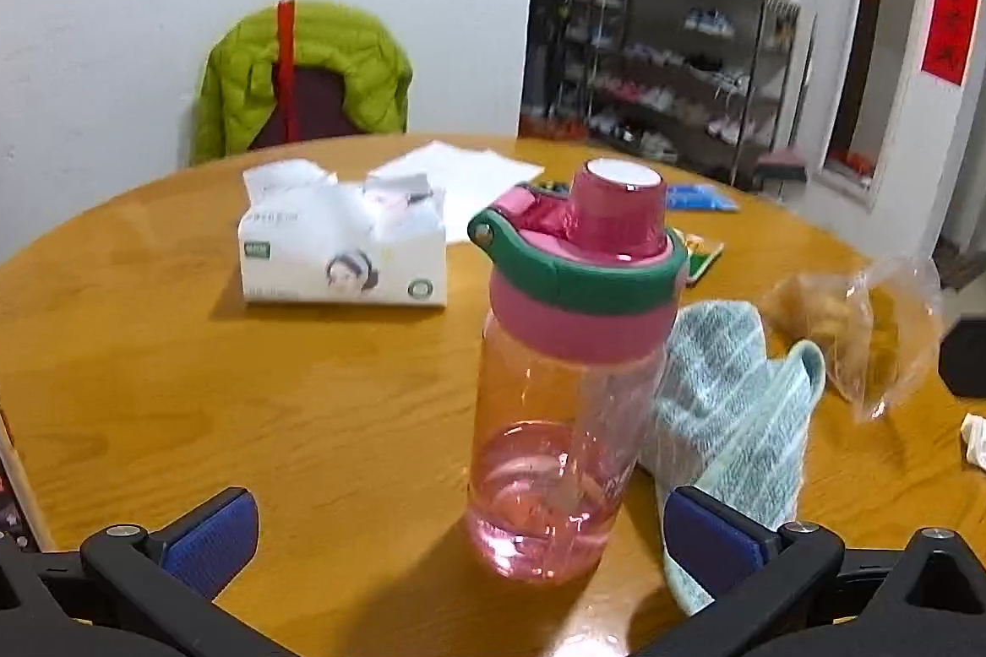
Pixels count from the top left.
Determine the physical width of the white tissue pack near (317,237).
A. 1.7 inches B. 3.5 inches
B
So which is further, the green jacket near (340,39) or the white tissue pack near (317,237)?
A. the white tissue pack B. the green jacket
B
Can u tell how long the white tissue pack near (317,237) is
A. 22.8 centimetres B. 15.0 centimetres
B
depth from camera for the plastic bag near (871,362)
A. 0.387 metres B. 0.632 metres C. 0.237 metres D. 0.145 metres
A
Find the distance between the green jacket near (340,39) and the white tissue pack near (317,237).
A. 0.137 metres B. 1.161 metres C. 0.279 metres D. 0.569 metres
B
